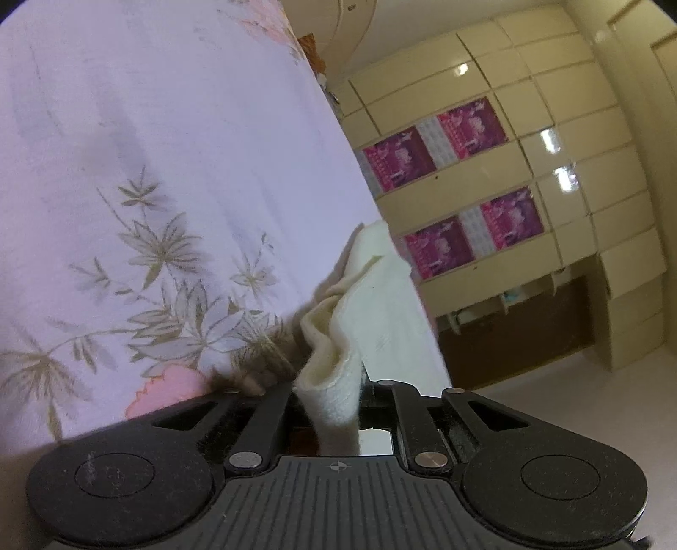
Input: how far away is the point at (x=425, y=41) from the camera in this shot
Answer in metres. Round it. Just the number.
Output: 1.65
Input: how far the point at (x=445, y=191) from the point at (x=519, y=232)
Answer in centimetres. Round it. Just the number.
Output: 63
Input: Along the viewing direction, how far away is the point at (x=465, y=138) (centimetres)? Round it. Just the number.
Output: 189
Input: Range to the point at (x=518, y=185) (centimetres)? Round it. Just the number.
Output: 190
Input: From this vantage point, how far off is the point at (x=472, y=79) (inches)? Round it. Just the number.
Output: 67
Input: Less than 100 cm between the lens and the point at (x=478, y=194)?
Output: no
